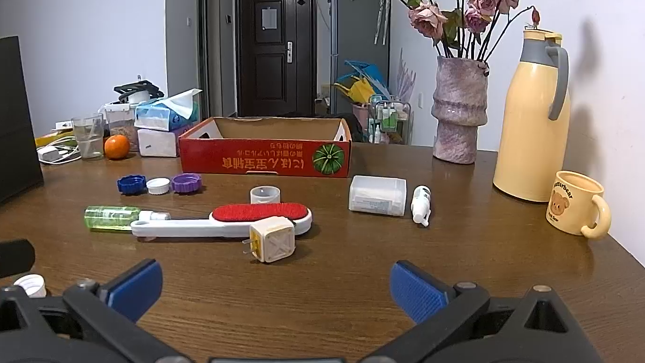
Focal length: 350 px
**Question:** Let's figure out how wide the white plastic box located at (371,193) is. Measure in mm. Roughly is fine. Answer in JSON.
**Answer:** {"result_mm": 82}

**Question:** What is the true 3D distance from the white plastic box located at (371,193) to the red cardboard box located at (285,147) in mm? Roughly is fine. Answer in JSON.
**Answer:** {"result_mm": 203}

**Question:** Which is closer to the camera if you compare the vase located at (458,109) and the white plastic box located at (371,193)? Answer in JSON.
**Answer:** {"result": "white plastic box"}

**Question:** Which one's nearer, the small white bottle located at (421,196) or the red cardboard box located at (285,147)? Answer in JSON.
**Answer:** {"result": "small white bottle"}

